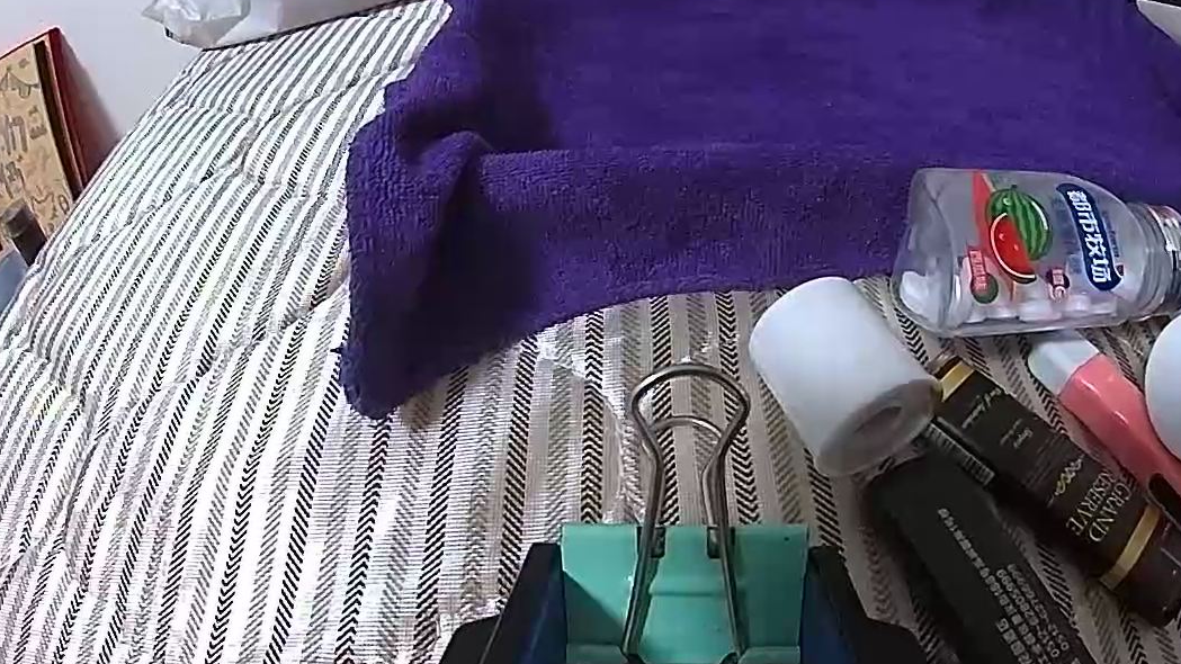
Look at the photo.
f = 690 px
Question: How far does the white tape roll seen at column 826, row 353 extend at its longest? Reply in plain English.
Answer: 3.9 centimeters, roughly.

